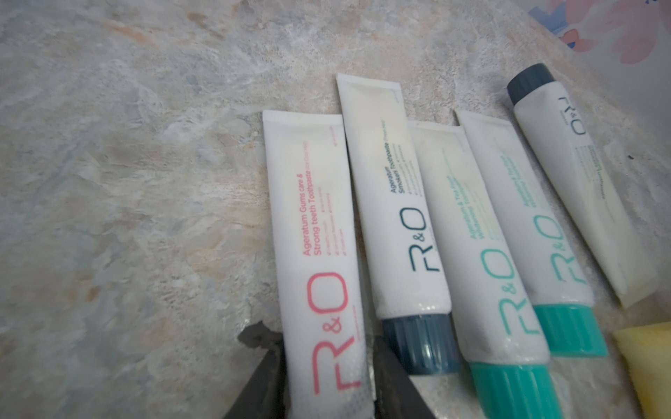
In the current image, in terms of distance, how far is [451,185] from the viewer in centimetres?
13.4

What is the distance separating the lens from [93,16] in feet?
0.471

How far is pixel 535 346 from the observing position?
94mm

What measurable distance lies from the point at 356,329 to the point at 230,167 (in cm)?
9.7

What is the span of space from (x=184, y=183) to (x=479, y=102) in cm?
22.8

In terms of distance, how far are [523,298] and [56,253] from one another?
19.8cm

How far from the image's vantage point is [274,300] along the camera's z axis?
0.349 feet

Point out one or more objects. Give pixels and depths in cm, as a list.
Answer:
- reversed dark-capped tube (566,175): 16.9 cm
- toothpaste tube (312,218): 10.4 cm

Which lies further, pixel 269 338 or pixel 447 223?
pixel 447 223

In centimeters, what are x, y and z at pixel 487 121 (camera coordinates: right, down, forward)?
(12.2, -6.6, 18.4)

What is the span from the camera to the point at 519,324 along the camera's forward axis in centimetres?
9.7

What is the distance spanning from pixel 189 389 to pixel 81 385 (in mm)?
35

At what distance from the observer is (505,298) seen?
0.334 feet

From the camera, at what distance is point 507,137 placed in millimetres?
176

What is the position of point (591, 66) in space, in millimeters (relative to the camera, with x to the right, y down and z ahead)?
(317, -165, 286)

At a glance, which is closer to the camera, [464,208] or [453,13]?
[464,208]

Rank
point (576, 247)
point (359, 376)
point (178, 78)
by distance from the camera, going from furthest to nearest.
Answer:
point (576, 247) → point (178, 78) → point (359, 376)

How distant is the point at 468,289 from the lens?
0.343ft
